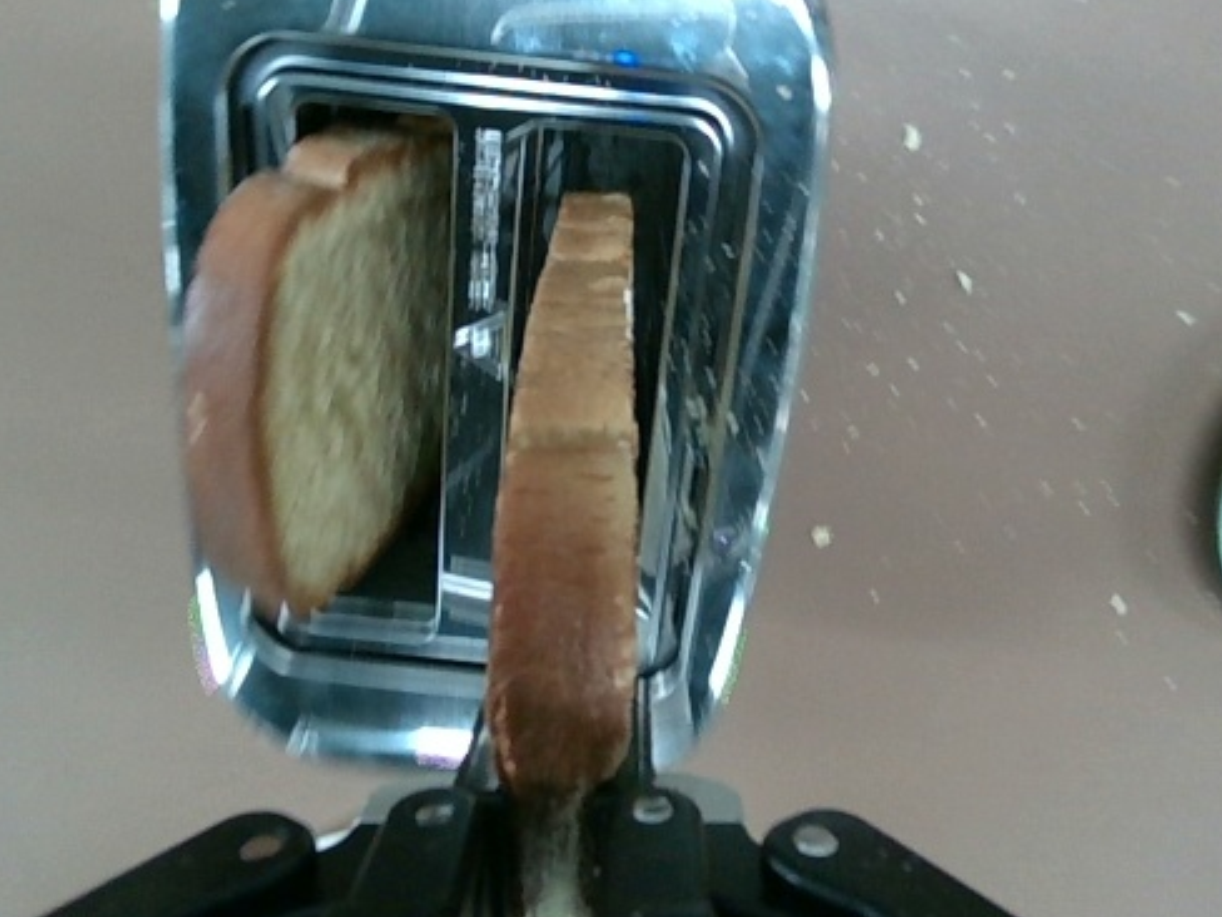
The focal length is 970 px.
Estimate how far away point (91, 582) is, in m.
0.474
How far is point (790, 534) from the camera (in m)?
0.456
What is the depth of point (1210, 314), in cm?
41.3
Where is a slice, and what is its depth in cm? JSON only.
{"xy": [314, 306], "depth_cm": 19.8}
